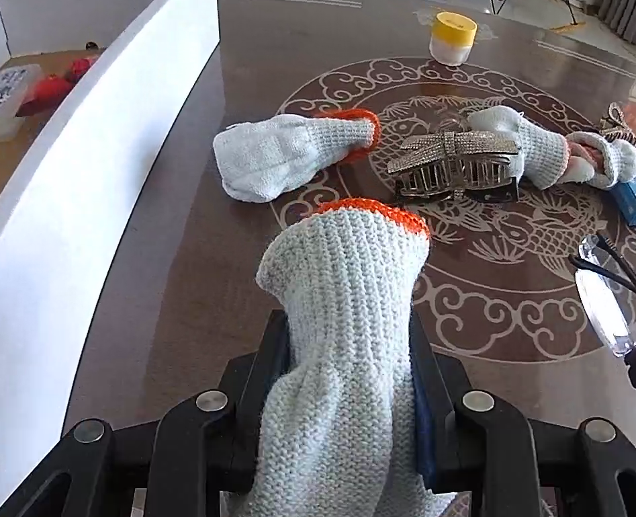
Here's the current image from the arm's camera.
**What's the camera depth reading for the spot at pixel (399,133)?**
12.9 in

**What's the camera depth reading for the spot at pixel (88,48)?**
15.2 in

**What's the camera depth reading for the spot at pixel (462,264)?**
10.2 in

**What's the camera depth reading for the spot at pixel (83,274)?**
8.2 in

